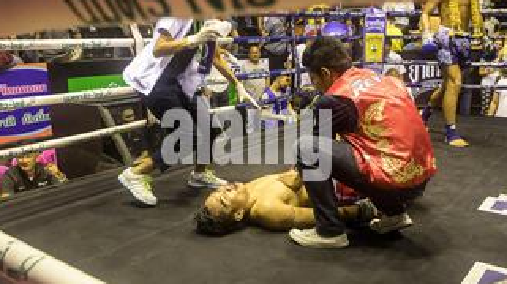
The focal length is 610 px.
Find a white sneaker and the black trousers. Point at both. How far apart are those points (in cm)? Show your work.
White sneaker: pixel (318, 239), depth ~ 292.9 cm
Black trousers: pixel (345, 175), depth ~ 300.1 cm
Gap across the image ~ 33.1 cm
Depth gap = 300.1 - 292.9 = 7.2 cm
Total distance = sqrt(gap across the image**2 + depth gap**2) = sqrt(33.1**2 + 7.2**2) = 33.9 cm
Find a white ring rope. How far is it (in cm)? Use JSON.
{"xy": [40, 44], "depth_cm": 348.9}
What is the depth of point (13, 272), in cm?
146.0
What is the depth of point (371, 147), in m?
2.97
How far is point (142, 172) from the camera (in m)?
3.73
